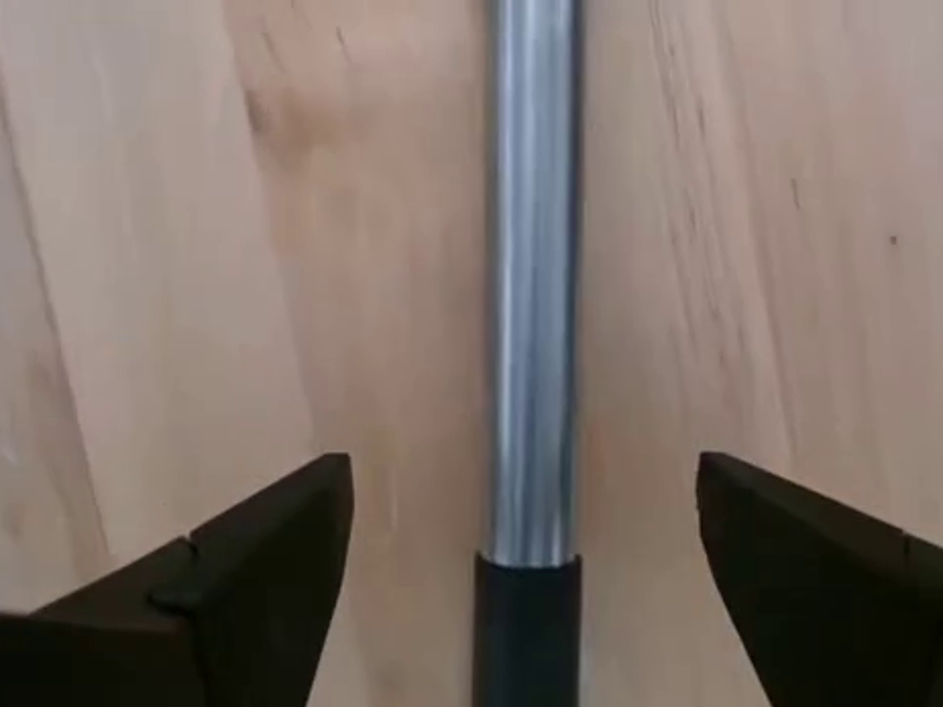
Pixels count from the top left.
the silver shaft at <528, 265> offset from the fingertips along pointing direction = 2.5 cm
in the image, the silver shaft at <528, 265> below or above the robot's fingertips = above
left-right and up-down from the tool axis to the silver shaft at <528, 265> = 0.1 cm right, 3.2 cm up
